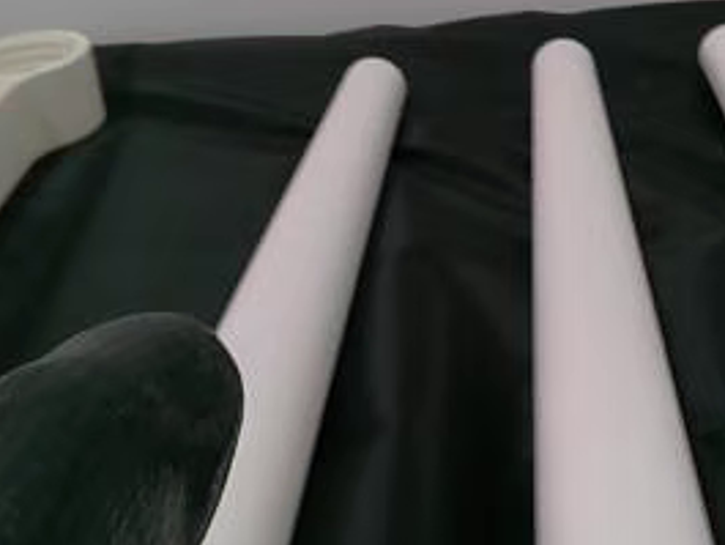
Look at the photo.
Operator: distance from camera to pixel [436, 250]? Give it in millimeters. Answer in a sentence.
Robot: In camera coordinates, pixel [436, 250] has a depth of 369 millimeters.
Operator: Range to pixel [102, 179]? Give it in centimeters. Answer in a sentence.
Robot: The distance between the lens and pixel [102, 179] is 44.7 centimeters.
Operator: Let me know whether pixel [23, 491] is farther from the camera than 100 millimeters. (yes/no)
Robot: no
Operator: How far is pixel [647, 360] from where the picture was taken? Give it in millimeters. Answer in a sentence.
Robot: The camera is separated from pixel [647, 360] by 234 millimeters.
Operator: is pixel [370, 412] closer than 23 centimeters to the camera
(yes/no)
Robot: no
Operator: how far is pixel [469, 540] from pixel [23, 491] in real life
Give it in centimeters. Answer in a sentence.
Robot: A string stretched from pixel [23, 491] to pixel [469, 540] would measure 18.9 centimeters.
